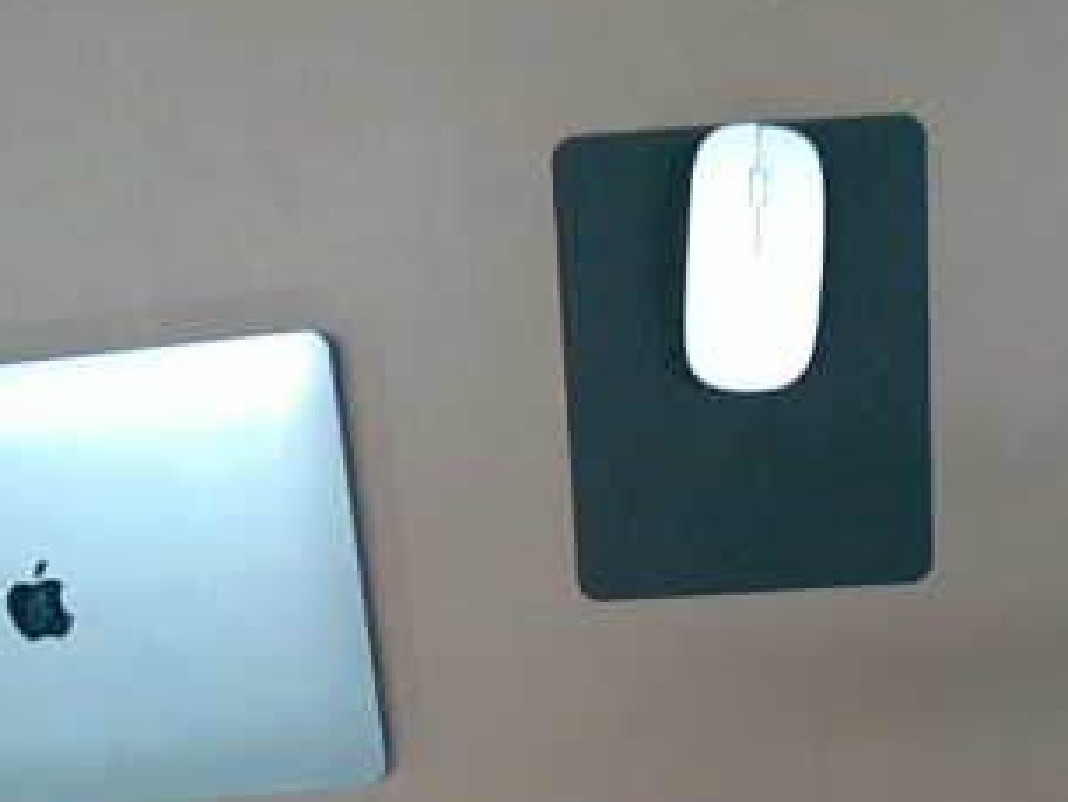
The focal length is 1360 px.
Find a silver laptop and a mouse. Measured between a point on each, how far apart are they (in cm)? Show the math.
Silver laptop: pixel (43, 586), depth ~ 63.1 cm
Mouse: pixel (758, 176), depth ~ 57.5 cm
Offset in the image plane ~ 36.8 cm
Depth offset = 63.1 - 57.5 = 5.6 cm
Distance = sqrt(offset in the image plane**2 + depth offset**2) = sqrt(36.8**2 + 5.6**2) = 37.2 cm
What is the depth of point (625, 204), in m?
0.60
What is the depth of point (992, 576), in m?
0.63
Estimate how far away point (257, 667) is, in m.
0.64
